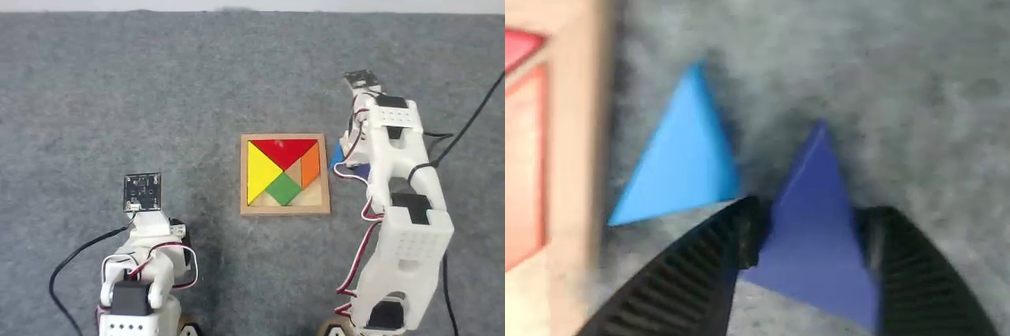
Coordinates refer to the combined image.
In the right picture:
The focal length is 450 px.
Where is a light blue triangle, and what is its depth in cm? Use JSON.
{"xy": [681, 166], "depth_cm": 10.6}
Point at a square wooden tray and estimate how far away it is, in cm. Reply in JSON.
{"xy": [583, 103], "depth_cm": 9.8}
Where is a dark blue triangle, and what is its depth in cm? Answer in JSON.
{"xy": [814, 246], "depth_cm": 11.4}
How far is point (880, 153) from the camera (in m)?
0.111
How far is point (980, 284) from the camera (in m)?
0.127
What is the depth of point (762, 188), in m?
0.116
